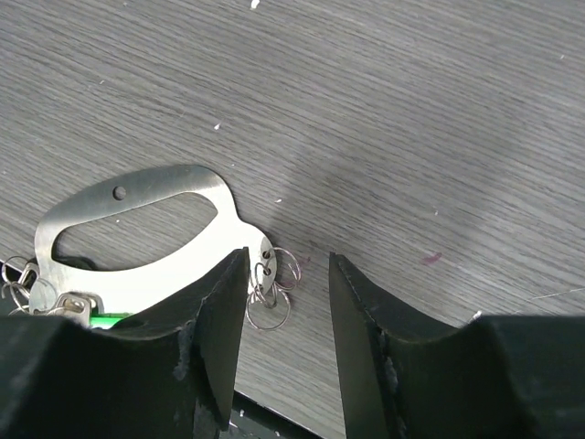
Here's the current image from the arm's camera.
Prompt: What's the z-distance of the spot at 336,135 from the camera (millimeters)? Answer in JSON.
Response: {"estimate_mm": 173}

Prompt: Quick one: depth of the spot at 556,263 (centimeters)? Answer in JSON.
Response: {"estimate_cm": 16.2}

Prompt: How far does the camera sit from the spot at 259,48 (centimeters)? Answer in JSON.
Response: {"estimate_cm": 17.5}

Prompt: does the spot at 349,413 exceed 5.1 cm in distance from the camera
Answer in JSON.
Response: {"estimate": true}

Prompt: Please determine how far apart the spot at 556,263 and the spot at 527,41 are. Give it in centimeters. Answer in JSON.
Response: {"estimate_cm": 10.0}

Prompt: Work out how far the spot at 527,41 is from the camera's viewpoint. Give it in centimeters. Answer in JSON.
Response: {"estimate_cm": 15.5}

